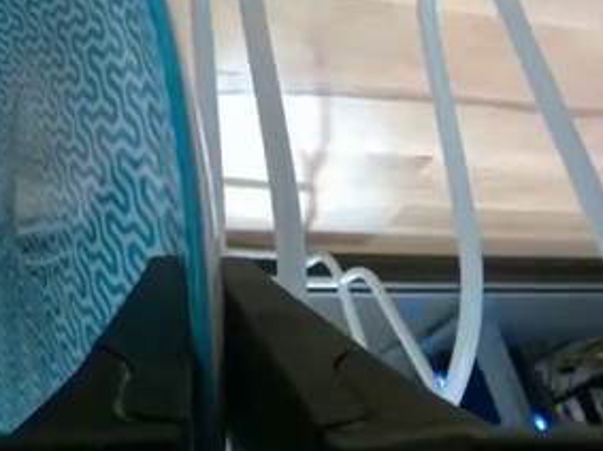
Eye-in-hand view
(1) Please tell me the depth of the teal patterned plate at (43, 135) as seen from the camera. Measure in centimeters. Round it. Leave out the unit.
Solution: 14
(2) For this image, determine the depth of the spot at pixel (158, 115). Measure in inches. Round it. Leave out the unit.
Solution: 4
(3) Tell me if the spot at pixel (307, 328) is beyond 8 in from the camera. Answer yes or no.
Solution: No
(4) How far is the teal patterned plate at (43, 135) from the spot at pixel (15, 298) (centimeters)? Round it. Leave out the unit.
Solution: 4
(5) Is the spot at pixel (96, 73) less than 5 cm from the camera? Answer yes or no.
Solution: No
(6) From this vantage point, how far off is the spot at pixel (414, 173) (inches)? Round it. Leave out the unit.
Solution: 15
